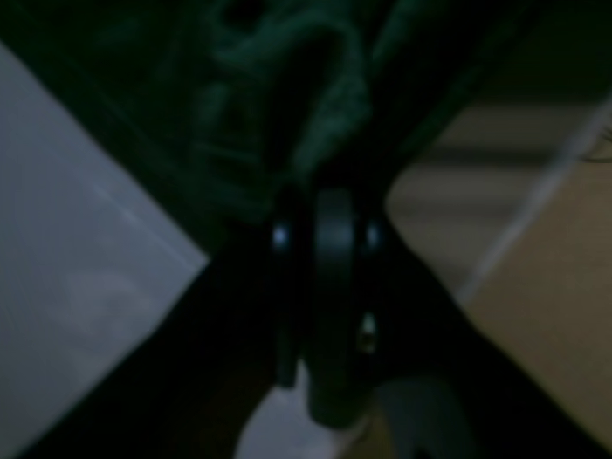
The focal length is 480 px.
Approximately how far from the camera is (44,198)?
228mm

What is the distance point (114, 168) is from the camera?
7.72 inches

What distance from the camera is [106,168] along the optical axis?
0.199 meters

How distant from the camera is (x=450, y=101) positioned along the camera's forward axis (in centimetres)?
11.6

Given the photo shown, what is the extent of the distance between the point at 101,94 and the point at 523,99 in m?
0.151

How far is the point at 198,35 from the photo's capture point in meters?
0.145

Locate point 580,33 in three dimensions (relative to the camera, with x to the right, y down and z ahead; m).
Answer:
(0.061, -0.043, 0.104)

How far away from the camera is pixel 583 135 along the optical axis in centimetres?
10.9

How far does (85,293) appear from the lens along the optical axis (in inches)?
9.16

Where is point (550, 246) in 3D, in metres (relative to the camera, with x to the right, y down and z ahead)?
(0.454, 0.032, 0.859)

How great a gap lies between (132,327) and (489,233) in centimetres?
16.7

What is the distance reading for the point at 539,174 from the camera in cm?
11.6

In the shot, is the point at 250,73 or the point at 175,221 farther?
the point at 175,221

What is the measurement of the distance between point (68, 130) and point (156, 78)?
6.1cm

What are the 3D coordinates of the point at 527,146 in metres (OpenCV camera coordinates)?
(0.055, -0.020, 0.116)

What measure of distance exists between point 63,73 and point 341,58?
132mm

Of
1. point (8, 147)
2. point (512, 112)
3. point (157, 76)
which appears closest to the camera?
point (512, 112)

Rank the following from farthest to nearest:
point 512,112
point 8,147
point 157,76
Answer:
1. point 8,147
2. point 157,76
3. point 512,112

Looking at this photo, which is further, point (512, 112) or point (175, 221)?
point (175, 221)

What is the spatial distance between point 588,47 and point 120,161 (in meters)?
0.162

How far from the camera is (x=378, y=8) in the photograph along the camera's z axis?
0.380ft

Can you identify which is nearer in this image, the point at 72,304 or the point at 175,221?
the point at 175,221

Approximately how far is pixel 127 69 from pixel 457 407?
0.163m
